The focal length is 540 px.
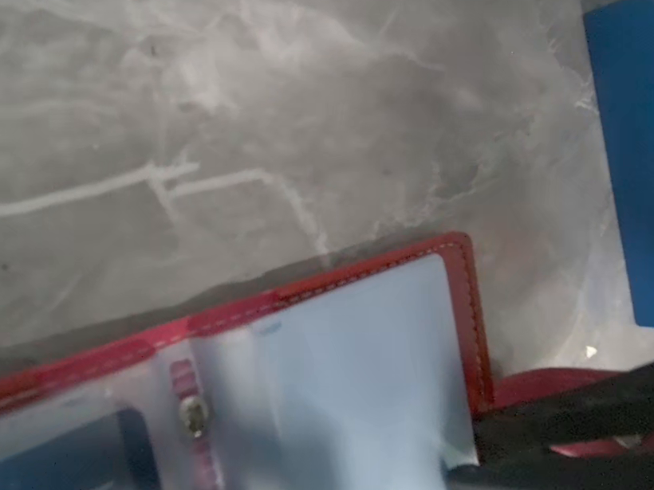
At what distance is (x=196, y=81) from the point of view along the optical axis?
97 millimetres

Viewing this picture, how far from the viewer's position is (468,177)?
0.454 ft

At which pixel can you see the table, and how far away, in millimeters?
(5,20), 81 millimeters

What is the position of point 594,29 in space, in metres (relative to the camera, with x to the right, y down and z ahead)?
(0.089, -0.067, 0.176)

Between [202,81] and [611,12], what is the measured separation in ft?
0.477

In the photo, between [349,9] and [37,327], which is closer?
[37,327]

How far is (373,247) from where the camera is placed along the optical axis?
12.0 cm

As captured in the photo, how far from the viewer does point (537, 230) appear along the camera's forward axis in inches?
6.12

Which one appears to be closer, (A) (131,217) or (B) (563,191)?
(A) (131,217)

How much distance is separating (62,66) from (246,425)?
64mm

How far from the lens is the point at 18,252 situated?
81mm

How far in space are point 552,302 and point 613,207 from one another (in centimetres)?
4.8

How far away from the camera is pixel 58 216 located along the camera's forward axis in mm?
84

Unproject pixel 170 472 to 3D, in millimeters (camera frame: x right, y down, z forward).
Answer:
(-27, 36, 91)

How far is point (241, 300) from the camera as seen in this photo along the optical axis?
10.1 cm

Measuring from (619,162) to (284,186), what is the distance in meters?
0.132

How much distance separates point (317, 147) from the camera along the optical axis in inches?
4.40

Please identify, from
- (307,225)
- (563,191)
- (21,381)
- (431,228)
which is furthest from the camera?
(563,191)

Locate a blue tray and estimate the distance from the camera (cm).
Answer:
(640, 145), 17.6 cm
